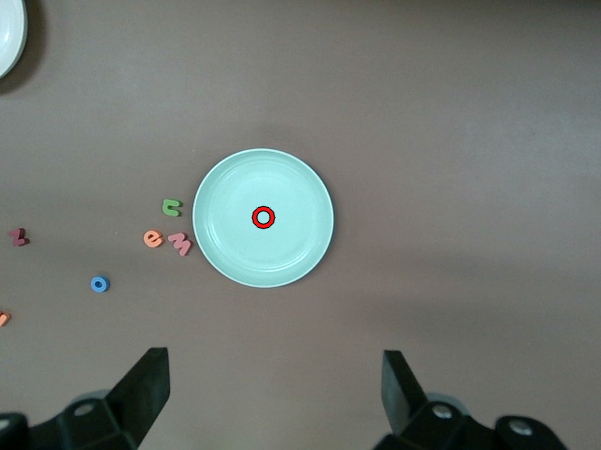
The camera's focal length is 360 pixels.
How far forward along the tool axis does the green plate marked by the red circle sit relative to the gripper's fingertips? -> 373 mm
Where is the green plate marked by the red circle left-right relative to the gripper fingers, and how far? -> 43 mm left
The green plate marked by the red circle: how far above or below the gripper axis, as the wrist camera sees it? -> 29 mm up
